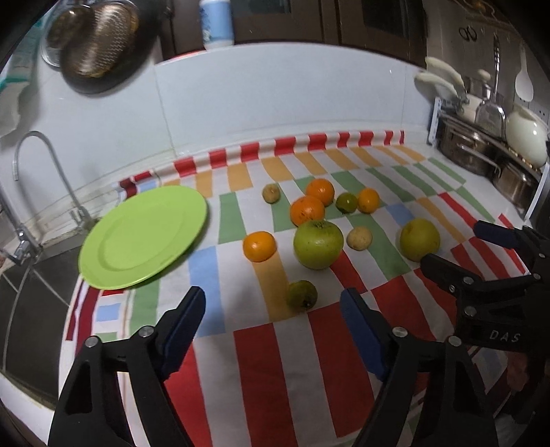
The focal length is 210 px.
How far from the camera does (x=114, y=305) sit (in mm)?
185

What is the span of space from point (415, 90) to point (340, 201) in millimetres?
490

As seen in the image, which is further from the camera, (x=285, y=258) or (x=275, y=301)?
(x=285, y=258)

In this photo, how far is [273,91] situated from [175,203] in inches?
11.23

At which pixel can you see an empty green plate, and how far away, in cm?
(142,234), 27.0 cm

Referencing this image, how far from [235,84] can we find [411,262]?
0.409m

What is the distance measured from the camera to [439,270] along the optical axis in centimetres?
10.7

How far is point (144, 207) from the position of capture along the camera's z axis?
0.317m

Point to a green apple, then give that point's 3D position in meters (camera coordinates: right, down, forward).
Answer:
(318, 243), at (0.042, 0.009, 0.188)

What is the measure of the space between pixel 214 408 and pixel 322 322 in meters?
0.119

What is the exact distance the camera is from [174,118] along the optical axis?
0.335 meters

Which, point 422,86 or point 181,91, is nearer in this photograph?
point 181,91

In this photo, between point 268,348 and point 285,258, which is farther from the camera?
point 285,258

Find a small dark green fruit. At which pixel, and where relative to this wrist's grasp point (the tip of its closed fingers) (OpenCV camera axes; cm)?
(301, 294), offset (2.5, 1.6, 3.9)

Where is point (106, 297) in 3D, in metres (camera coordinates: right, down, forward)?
(-0.207, 0.079, 0.193)

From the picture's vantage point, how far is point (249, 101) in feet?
1.162

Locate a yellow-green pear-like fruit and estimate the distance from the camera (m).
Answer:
(419,239), 0.183 m

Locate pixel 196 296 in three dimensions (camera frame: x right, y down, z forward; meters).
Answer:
(-0.039, 0.032, 0.100)

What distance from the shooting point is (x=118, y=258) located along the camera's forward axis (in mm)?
234

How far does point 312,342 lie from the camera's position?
15.8 centimetres

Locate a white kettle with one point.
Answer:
(526, 139)

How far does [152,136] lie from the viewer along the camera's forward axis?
13.52 inches
